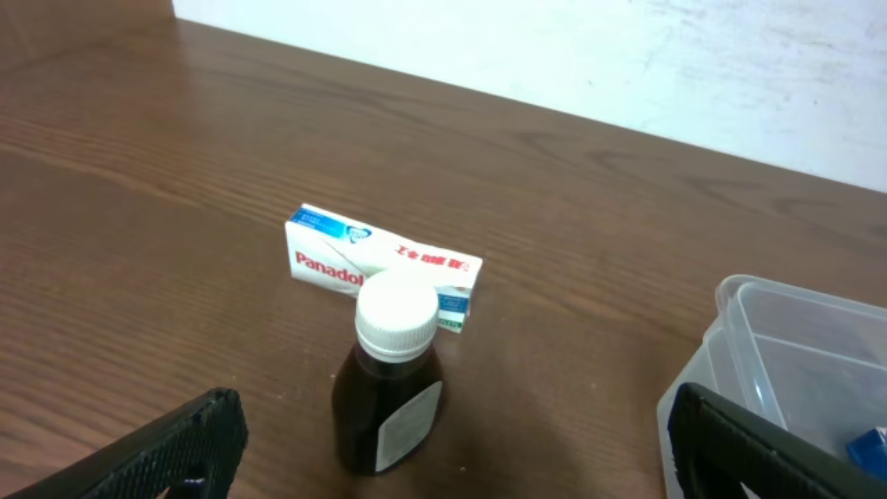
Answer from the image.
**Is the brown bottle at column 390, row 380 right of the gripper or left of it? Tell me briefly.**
Should be left.

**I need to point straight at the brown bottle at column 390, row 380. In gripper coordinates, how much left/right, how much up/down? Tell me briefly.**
The gripper should go 21 mm left and 47 mm down.

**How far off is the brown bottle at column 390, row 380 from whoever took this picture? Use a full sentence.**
The brown bottle at column 390, row 380 sits about 171 mm away.

